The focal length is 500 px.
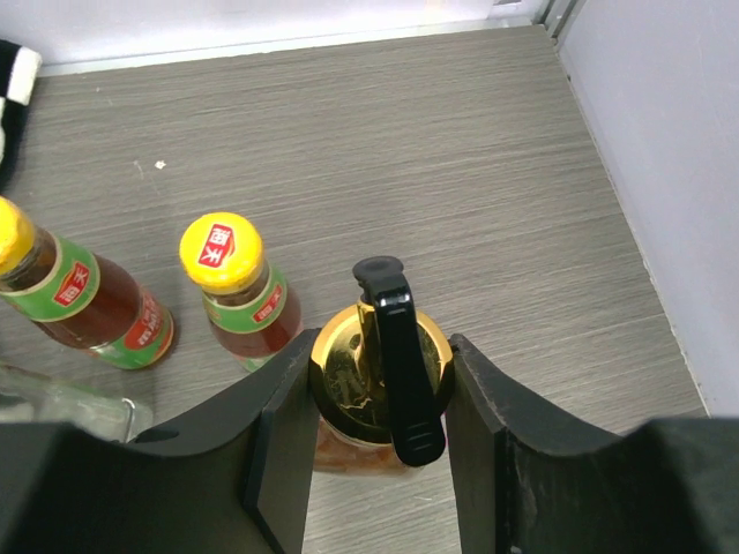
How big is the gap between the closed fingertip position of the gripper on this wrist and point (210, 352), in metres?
0.260

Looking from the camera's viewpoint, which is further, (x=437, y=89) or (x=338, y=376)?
(x=437, y=89)

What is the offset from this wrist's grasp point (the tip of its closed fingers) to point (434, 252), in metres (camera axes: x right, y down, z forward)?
(0.052, -0.041, 0.269)

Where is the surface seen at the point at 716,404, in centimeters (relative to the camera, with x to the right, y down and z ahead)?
(29.2, 10.7, 40.3)

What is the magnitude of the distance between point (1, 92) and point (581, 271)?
499 mm

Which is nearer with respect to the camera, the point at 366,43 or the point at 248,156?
the point at 248,156

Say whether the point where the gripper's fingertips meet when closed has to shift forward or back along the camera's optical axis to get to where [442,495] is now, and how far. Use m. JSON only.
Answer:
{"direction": "forward", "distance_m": 0.204}

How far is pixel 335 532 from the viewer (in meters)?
0.341

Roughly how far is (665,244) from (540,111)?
0.170 metres

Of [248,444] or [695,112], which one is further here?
[695,112]

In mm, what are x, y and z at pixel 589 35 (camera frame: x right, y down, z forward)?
(223, -245, 497)

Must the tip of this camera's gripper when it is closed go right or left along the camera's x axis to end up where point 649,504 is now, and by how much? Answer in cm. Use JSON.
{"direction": "right", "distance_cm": 1.7}

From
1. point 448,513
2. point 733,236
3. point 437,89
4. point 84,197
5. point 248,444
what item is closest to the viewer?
point 248,444

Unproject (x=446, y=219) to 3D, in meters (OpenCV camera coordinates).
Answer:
(0.067, -0.049, 0.429)

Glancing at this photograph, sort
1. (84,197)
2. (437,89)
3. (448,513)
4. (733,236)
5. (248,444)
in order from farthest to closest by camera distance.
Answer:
(437,89) > (84,197) > (733,236) > (448,513) > (248,444)

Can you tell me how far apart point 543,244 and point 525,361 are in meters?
0.106

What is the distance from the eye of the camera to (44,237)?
224mm

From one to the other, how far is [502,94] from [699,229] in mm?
215

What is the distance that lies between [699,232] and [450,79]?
26.2 cm

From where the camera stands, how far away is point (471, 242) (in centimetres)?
42.3

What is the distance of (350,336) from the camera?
0.119 m

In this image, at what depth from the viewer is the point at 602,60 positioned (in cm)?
48.6

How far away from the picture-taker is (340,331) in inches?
4.73

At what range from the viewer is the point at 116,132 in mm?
434

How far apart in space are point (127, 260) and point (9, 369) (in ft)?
0.661

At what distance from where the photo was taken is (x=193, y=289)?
15.42 inches

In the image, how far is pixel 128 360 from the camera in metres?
0.329
